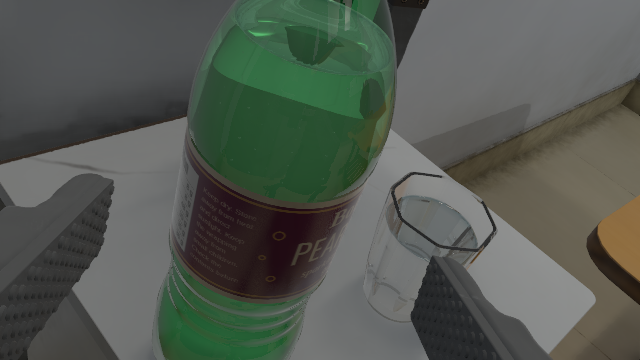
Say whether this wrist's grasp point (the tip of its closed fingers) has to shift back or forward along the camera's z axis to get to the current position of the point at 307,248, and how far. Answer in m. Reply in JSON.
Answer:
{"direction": "forward", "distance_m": 0.049}

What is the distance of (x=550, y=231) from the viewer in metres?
1.301

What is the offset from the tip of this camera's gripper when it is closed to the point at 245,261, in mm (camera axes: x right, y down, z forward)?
(-14, 10, 48)

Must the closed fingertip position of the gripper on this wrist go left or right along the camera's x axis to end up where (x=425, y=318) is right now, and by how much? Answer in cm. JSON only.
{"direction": "right", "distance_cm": 4.9}

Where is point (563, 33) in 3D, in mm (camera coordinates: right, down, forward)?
(495, -298, 1169)

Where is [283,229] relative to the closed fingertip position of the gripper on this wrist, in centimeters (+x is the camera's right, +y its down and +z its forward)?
(0.2, -0.4, 3.6)

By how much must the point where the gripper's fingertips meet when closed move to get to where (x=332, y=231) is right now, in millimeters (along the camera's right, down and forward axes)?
(21, -2, 51)

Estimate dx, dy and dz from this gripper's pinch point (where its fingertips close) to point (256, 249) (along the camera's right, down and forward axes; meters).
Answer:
(-0.009, 0.004, 0.043)

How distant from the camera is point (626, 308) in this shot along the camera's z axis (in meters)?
1.175

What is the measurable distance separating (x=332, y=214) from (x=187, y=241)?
6.4cm

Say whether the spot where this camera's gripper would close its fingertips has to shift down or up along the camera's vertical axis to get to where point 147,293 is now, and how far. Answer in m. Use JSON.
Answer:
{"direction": "down", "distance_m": 0.050}

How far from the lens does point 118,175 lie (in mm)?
441

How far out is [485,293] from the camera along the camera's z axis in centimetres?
45.7

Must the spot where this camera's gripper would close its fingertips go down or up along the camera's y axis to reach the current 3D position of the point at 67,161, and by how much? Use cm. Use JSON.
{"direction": "up", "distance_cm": 3.7}

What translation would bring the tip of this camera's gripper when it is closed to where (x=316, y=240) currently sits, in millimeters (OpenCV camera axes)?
(14, 1, 48)

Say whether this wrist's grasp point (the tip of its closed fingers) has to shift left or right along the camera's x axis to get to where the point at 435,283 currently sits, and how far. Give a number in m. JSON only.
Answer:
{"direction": "right", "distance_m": 0.051}

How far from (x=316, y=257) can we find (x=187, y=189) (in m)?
0.060

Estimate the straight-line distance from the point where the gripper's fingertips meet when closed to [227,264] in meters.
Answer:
0.057

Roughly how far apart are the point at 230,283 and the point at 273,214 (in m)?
0.046

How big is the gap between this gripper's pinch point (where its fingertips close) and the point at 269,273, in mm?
55
